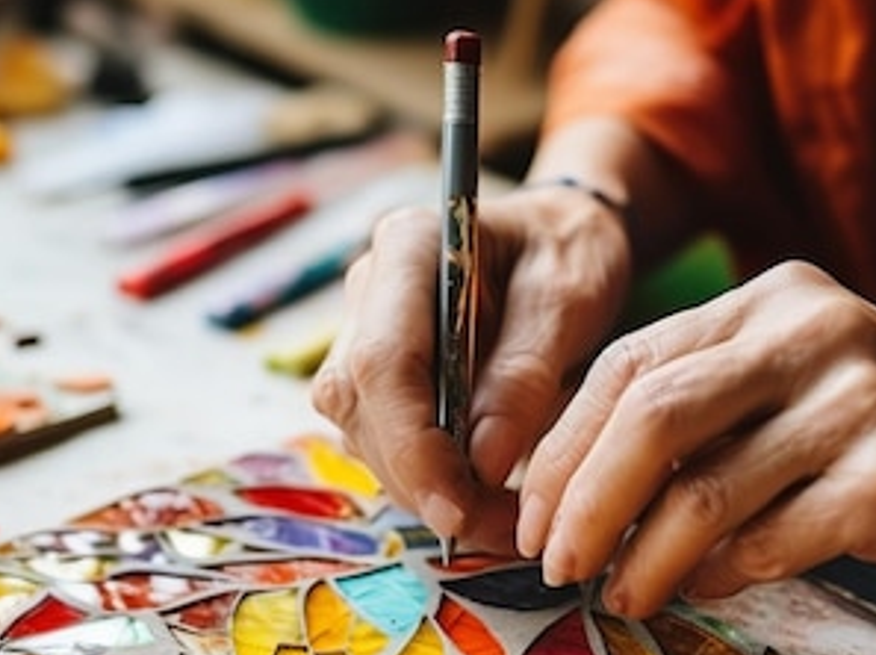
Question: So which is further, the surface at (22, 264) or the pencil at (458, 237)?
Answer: The surface at (22, 264).

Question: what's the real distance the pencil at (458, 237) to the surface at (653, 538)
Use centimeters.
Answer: 9.4 centimeters.

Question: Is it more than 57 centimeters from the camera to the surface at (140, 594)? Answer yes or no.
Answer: Yes.

